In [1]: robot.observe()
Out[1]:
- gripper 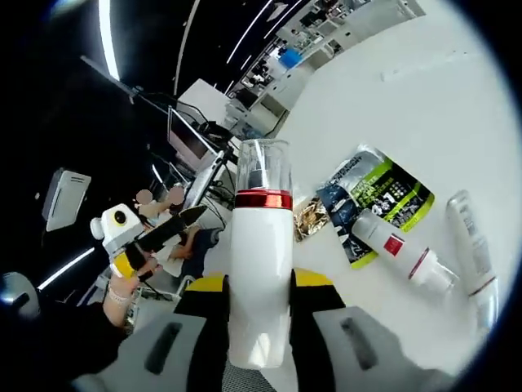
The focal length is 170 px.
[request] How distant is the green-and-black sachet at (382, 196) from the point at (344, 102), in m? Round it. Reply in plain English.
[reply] The distance is about 0.30 meters.
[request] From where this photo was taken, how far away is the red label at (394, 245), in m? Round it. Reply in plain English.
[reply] 0.10 meters or so.
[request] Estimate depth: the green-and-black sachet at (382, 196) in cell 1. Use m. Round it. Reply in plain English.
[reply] It's about 0.16 meters away.
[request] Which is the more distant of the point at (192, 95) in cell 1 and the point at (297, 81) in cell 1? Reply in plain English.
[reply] That's the point at (192, 95) in cell 1.
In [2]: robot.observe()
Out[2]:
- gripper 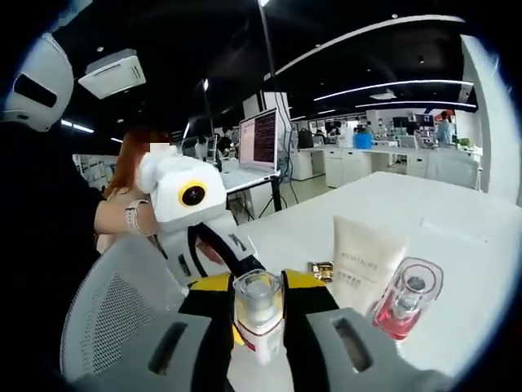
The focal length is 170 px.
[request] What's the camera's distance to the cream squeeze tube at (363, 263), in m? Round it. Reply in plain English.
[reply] Roughly 0.10 meters from the viewpoint.
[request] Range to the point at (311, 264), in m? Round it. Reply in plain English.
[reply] 0.32 meters.
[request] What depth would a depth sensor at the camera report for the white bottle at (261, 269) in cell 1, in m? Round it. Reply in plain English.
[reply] Somewhere near 0.09 meters.
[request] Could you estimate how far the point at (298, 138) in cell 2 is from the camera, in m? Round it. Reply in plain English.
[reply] It's roughly 3.54 meters from the lens.
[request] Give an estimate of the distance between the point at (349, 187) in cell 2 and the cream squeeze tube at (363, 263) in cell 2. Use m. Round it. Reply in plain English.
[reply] approx 0.73 meters
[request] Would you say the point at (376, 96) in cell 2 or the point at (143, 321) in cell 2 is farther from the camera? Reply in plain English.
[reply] I'd go with the point at (376, 96) in cell 2.
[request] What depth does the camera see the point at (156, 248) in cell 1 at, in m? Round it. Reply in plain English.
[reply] That's 0.23 meters.
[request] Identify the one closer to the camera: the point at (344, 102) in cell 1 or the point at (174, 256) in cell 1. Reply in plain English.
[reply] That would be the point at (344, 102) in cell 1.
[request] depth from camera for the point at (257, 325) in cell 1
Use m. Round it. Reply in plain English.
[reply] 0.08 meters.
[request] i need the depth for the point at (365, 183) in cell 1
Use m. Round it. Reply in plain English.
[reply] Maybe 0.19 meters.
